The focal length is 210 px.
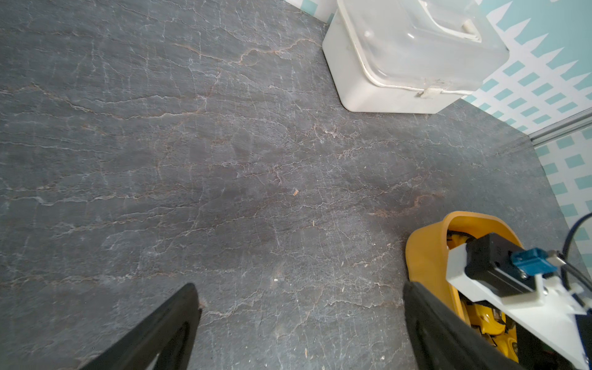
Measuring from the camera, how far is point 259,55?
29.8 centimetres

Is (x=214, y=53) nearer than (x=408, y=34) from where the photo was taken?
No

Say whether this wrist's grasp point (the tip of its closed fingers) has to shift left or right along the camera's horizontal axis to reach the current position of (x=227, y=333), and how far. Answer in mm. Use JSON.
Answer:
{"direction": "left", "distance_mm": 60}

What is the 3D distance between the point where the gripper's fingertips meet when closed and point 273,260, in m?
0.118

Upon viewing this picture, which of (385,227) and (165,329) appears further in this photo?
(385,227)

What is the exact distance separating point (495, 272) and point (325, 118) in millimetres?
238

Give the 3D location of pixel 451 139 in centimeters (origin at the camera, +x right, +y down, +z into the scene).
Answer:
(31.5, -7.7, 42.8)

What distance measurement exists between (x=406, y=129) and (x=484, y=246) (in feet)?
0.849

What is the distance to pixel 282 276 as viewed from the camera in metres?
0.206

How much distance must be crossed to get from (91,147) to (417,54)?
1.167ft

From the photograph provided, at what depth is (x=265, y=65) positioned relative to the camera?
11.62 inches

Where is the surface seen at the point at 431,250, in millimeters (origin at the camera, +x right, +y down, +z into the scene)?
(151, 75, 235)

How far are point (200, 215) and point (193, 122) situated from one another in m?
0.097

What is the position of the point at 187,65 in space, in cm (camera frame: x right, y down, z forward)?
(-13.3, -12.8, 24.7)

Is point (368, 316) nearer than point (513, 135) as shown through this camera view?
Yes

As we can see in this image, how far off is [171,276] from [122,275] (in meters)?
0.034

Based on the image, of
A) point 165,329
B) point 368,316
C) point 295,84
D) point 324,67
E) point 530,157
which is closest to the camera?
point 165,329

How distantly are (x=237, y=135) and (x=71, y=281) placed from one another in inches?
6.91

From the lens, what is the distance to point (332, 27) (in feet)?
1.056

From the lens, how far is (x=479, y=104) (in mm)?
574

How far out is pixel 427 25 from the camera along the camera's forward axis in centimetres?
23.9

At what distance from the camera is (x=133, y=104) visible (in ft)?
0.680

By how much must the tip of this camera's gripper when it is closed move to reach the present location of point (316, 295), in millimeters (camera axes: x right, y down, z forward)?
(18, 61, 117)

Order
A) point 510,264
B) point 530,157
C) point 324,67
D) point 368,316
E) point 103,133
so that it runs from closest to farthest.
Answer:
point 510,264 → point 103,133 → point 368,316 → point 324,67 → point 530,157

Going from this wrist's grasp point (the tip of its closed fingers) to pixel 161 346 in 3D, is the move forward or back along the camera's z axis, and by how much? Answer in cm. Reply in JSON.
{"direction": "back", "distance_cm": 2.2}

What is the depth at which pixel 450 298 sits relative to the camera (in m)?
0.209

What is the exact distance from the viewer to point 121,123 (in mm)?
197
